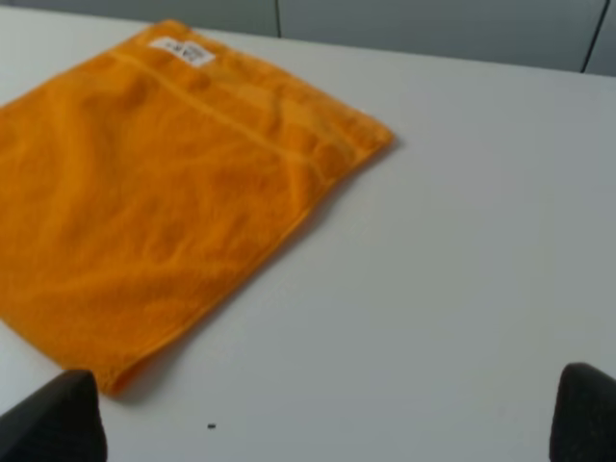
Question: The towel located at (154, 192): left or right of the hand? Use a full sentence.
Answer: In this image, the towel located at (154, 192) sits on the gripper's left.

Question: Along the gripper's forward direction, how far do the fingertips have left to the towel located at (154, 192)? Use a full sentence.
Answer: Along the tool axis, the towel located at (154, 192) sits beyond the tool tip by 15 in.

